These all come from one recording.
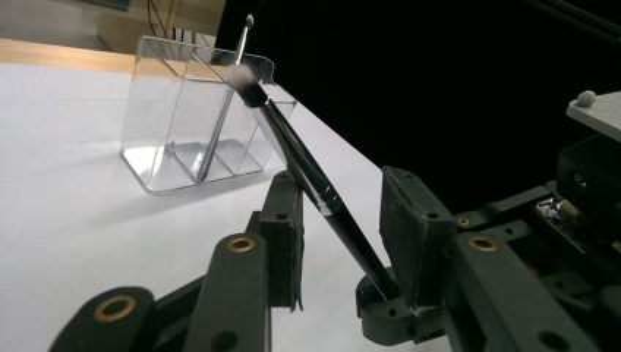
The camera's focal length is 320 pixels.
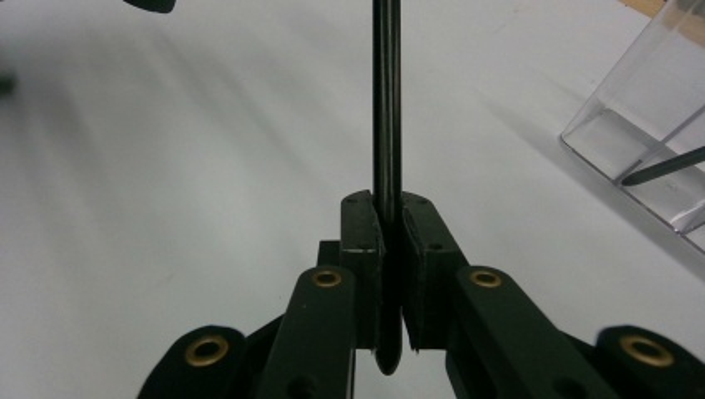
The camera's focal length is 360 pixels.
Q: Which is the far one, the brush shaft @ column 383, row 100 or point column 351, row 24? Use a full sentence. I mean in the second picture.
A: Comparing how far the brush shaft @ column 383, row 100 and point column 351, row 24 are from the camera, the farther is point column 351, row 24.
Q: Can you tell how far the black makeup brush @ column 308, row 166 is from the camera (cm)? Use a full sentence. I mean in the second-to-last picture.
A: From the lens, the black makeup brush @ column 308, row 166 is about 8.4 centimeters away.
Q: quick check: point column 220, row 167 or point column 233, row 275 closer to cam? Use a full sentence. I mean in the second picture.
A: Out of point column 220, row 167 and point column 233, row 275, closest to the camera is point column 233, row 275.
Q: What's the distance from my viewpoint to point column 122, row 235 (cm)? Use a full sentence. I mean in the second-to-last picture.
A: Relative to the camera, point column 122, row 235 sits at a depth of 20.8 centimeters.
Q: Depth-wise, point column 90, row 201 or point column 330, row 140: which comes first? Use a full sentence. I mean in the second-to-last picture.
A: In the depth comparison of point column 90, row 201 and point column 330, row 140, the closer one is point column 90, row 201.
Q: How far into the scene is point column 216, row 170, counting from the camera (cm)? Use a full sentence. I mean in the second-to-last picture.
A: Point column 216, row 170 has a depth from the camera of 28.1 centimeters.
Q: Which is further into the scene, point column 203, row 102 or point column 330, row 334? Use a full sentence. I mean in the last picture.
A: Between point column 330, row 334 and point column 203, row 102, the one that lies farther from the camera is point column 203, row 102.
